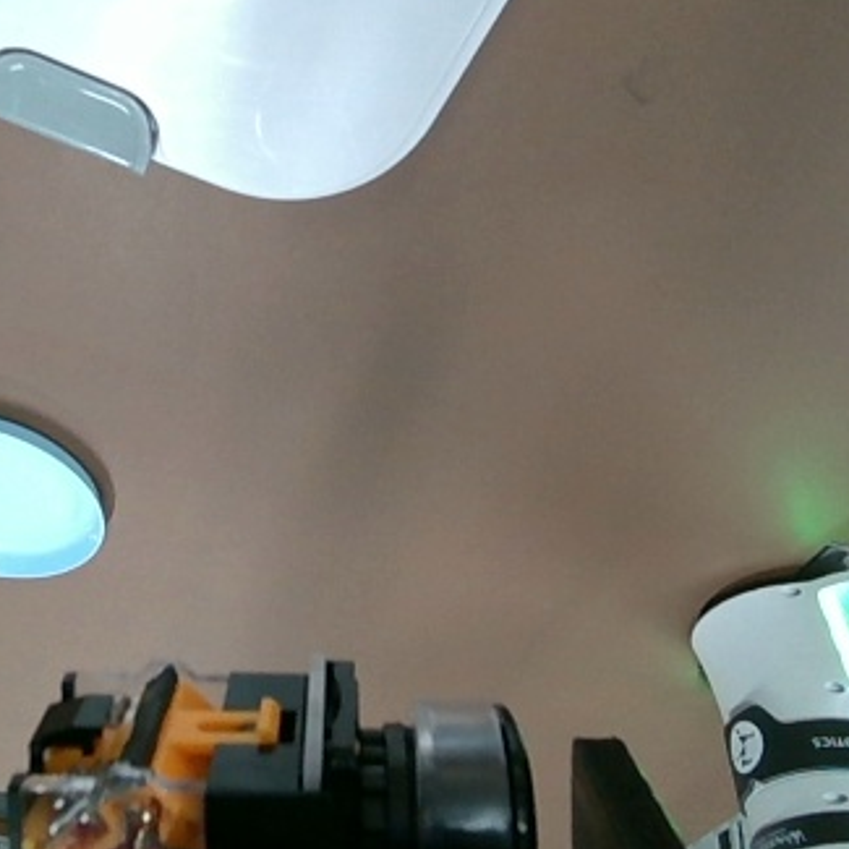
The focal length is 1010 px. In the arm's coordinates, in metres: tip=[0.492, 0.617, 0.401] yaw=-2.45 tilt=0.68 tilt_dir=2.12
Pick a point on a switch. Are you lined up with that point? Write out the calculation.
Switch: pixel (218, 782)
Going straight down, the gripper lands at: (379, 44)
Error right in the picture ≈ -0.018 m
Error up in the picture ≈ -0.054 m
Picture right, in the arm's axes = (cos(yaw), sin(yaw)) = (cos(-2.45), sin(-2.45)) = (-0.770, -0.638)
Picture up, in the arm's axes = (-sin(yaw), cos(yaw)) = (0.638, -0.770)
Move = error right × picture right + error up × picture up = -0.018 × (-0.770, -0.638) + (-0.054) × (0.638, -0.770) = (-0.021, 0.053) m
Goal = tip + move = (0.492, 0.617) + (-0.021, 0.053) = (0.471, 0.670) m
Distance to move = √((-0.021)² + 0.053²) = 0.057 m
Lined up (within 0.02 m)? 0.057 ≥ 0.02, so no
